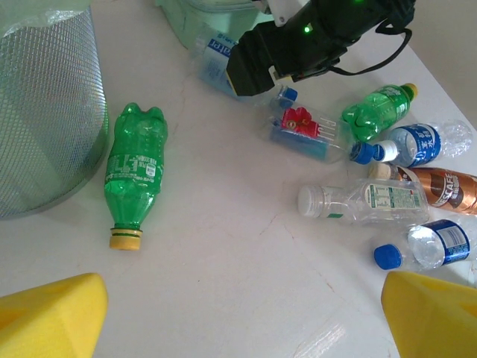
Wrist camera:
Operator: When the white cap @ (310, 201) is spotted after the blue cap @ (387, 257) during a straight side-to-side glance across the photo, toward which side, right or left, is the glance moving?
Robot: Left.
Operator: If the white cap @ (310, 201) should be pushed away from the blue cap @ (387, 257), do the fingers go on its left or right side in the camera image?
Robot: Right.
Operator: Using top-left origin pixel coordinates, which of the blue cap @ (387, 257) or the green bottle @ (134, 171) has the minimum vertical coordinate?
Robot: The green bottle.
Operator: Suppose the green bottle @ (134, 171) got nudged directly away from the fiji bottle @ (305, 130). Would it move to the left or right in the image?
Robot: Left.
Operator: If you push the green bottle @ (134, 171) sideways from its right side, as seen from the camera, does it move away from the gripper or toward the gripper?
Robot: Away from the gripper.
